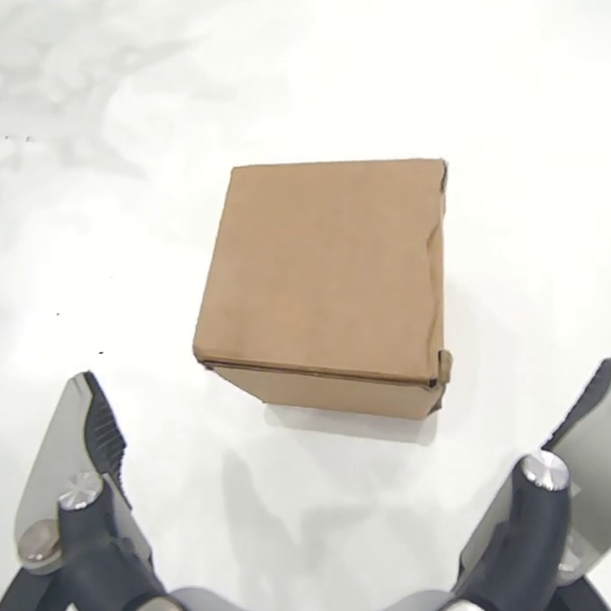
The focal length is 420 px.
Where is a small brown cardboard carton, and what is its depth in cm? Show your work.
Position in the image: (329, 287)
Opposite edges: (204, 294), (443, 288)
Size in pixels = sqrt((443 - 204)^2 + (294 - 288)^2) = 239 px
True size: about 8.4 cm
Distance from the camera = focal length * true size / size in pixels = 420 * 8.4 / 239 = 14.8 cm
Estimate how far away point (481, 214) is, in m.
0.231
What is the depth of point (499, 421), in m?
0.196
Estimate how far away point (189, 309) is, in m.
0.246
